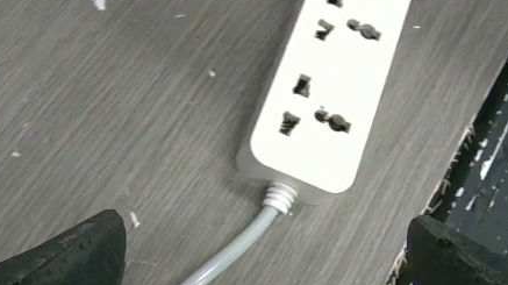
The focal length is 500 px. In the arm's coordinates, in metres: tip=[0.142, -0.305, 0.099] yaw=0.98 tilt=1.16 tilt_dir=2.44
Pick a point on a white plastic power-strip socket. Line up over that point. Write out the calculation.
White plastic power-strip socket: pixel (302, 148)
Where the gripper would land: (229, 246)
Error right in the image: about 0.028 m
Error up in the image: about 0.041 m
Image right, in the arm's axes = (cos(yaw), sin(yaw)) = (cos(0.98), sin(0.98)) = (0.557, 0.830)
Image up, in the arm's axes = (-sin(yaw), cos(yaw)) = (-0.830, 0.557)
Move = error right * image right + error up * image up = 0.028 * (0.557, 0.830) + 0.041 * (-0.830, 0.557) = (-0.018, 0.046) m
Target = tip + move = (0.142, -0.305) + (-0.018, 0.046) = (0.124, -0.259) m
Distance to move = sqrt((-0.018)^2 + 0.046^2) = 0.049 m
Already lined up (within 0.02 m)? 0.049 >= 0.02, so no
